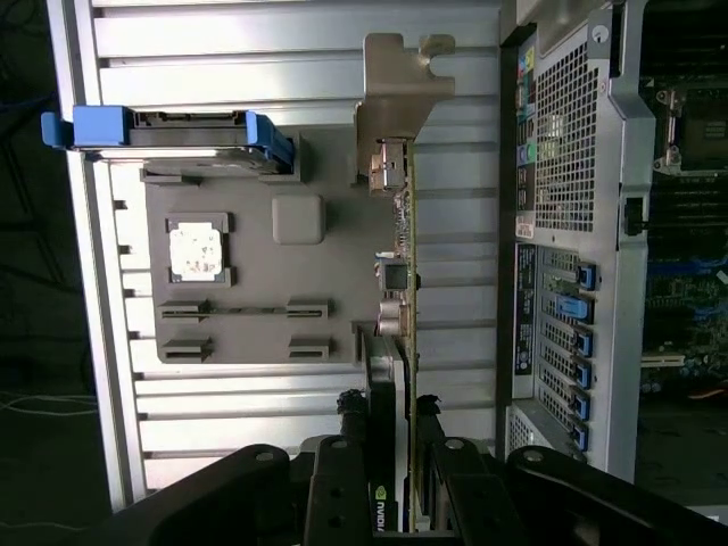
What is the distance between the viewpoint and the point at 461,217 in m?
0.394

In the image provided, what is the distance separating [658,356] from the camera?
0.387 m

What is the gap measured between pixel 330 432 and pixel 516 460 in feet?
1.134

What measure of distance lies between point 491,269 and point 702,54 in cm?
23.9

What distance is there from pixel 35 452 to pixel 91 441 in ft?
0.606

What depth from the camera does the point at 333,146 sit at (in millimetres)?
382

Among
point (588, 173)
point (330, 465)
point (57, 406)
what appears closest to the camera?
point (330, 465)

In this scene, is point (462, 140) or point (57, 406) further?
point (57, 406)

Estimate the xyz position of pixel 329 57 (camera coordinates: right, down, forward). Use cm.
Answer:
(-2.8, -18.6, 37.5)

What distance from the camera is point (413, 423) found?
13.2 cm

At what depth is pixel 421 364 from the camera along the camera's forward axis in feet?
1.363

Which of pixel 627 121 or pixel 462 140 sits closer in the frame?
pixel 627 121

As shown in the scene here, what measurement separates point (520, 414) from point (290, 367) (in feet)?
0.676

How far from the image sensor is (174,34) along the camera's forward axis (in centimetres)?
37.2

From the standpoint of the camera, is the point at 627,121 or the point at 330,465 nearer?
the point at 330,465

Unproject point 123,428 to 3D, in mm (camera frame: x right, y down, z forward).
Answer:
(-230, 144, 427)

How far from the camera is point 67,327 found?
50.54 inches

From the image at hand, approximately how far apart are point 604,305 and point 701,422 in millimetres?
209

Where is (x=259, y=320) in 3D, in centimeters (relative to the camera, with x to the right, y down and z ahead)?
(-9.2, 3.7, 40.0)

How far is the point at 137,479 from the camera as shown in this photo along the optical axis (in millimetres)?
435

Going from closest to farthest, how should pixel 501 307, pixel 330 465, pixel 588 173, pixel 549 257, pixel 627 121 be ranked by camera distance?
1. pixel 330 465
2. pixel 627 121
3. pixel 588 173
4. pixel 549 257
5. pixel 501 307

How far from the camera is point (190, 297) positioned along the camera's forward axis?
39.5 centimetres

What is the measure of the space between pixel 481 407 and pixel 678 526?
0.356m
